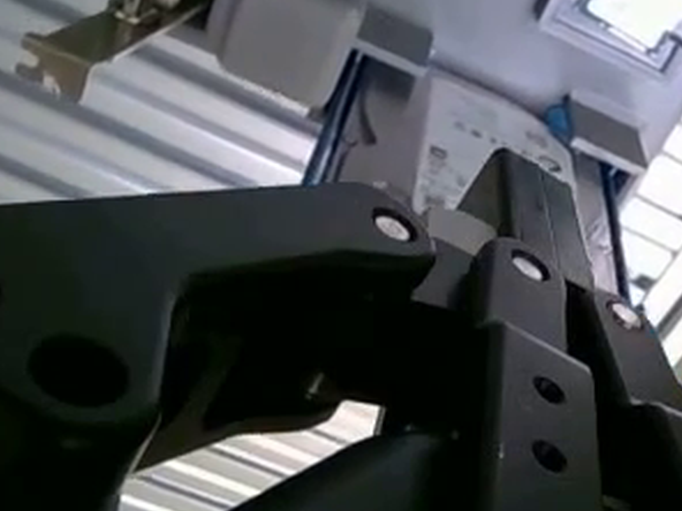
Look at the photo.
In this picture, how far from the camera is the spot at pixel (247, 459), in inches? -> Roughly 19.8 in from the viewpoint.
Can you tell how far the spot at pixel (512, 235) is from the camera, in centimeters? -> About 13.1 cm.
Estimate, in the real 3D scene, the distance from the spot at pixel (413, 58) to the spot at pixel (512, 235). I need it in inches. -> ~8.1 in
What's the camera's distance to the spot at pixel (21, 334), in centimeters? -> 7.3 cm from the camera.
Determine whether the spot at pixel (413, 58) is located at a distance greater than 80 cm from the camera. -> no
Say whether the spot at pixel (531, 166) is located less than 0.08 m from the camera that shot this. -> no
